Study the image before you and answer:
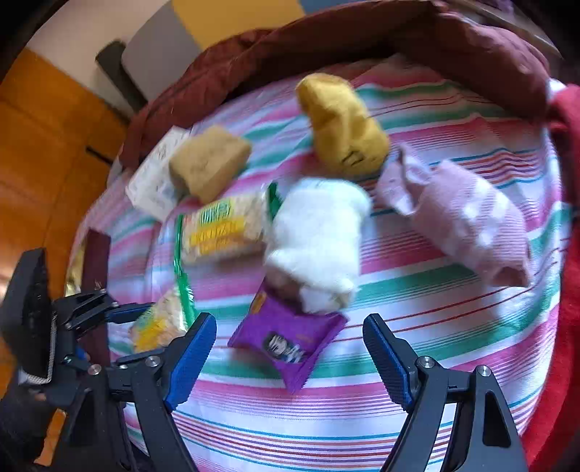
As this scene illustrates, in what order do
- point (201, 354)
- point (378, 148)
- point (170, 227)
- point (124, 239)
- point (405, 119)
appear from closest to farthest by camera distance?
point (201, 354), point (378, 148), point (405, 119), point (170, 227), point (124, 239)

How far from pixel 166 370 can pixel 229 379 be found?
0.096 metres

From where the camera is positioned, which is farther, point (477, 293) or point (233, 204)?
point (233, 204)

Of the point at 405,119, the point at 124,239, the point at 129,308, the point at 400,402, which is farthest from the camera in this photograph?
the point at 124,239

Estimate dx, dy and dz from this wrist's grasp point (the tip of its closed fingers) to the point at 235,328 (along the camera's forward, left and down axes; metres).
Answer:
(0.031, 0.042, 0.019)

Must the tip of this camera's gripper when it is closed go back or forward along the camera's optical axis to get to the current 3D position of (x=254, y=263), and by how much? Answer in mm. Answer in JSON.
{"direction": "forward", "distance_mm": 40}

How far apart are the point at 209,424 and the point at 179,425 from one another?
46 mm

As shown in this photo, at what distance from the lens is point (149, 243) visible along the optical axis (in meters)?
0.260

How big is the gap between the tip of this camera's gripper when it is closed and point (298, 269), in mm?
36

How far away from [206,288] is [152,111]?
0.296 metres

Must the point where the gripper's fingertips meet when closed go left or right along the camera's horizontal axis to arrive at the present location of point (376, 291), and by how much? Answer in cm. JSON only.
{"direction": "right", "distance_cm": 5.3}

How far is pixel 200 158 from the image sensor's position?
0.606 feet

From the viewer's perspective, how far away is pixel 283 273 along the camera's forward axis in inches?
4.45

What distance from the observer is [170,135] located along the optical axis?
20.6 cm

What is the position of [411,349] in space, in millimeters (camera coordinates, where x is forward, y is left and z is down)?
(78, -52, 40)

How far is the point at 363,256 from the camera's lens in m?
0.139

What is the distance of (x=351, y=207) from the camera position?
118 mm

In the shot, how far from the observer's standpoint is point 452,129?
5.08 inches

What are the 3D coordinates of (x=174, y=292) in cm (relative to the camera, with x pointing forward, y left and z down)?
(18.1, 10.4, 3.4)

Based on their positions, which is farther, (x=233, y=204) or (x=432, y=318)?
(x=233, y=204)

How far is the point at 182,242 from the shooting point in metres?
0.187

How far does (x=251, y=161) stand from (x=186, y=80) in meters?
0.220

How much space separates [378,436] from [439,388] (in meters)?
0.079

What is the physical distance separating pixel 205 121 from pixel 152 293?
0.829 ft

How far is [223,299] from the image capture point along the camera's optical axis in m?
0.172

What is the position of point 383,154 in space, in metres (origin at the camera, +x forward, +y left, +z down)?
(0.132, -0.065, -0.068)

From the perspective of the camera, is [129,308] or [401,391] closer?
[401,391]
